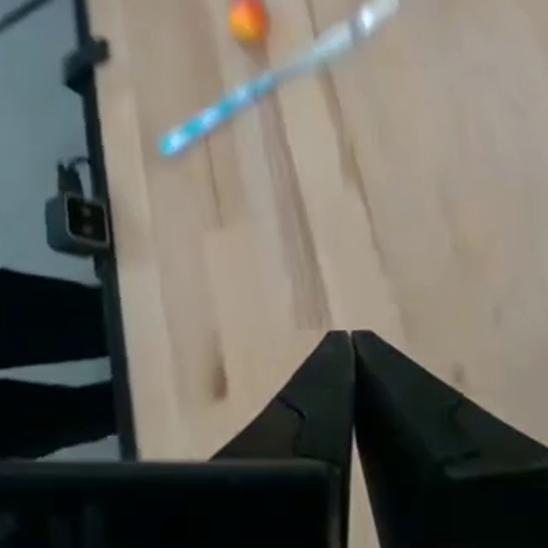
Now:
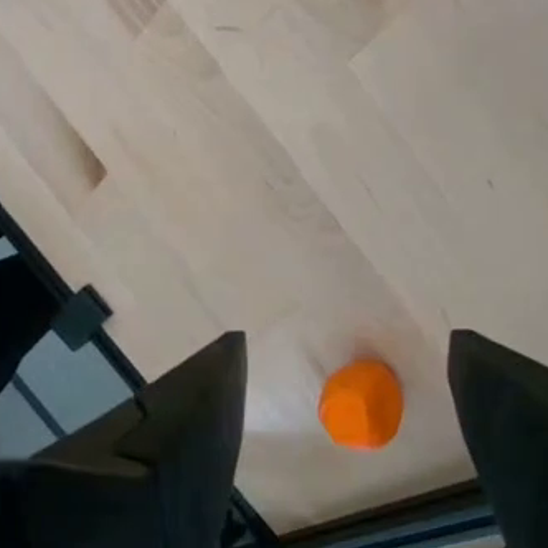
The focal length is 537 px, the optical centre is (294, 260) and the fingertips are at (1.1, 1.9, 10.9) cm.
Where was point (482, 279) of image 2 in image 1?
out of view
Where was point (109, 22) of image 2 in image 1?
[287, 312]
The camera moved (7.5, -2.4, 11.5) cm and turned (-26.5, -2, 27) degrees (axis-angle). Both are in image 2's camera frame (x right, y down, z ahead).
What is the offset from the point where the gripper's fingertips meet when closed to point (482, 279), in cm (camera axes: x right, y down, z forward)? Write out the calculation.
Match in image 1: out of view, so can't triangulate
Estimated depth ≈ 23.1 cm
Right of the camera = (x − centre x) × depth ÷ focal length = (482 − 294) × 23.1 ÷ 537 = 8.1 cm
Down from the camera = (y − centre y) × depth ÷ focal length = (279 − 260) × 23.1 ÷ 537 = 0.8 cm
Offset = (right, down, depth) − fingertips = (8.1, 0.8, 23.1) − (1.1, 1.9, 10.9) = (7.0, -1.1, 12.2) cm
Between the fingers? no
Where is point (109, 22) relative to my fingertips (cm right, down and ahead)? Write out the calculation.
Match in image 1: (287, 312)
Lens distortion: small
With the camera's turn undone = (287, 312) rotated by (26.5, 2, -27) degrees = (270, 57)
Shift in x = 270 − 109 = 161 px
Pixels from centre = 270 − 294 = -24 px
Depth = (focal length × move right − pixels from centre × move ahead) ÷ shift = (537 × 7.5 − (-24) × 11.5) ÷ 161 = (4027.5 − (-276)) ÷ 161 = 4303.5 ÷ 161 = 26.7 cm
Right of the camera = (x − centre x) × depth ÷ focal length = (109 − 294) × 26.7 ÷ 537 = -9.2 cm
Down from the camera = (y − centre y) × depth ÷ focal length = (22 − 260) × 26.7 ÷ 537 = -11.8 cm
Offset = (right, down, depth) − fingertips = (-9.2, -11.8, 26.7) − (1.1, 1.9, 10.9) = (-10.3, -13.7, 15.8) cm
Between the fingers? no
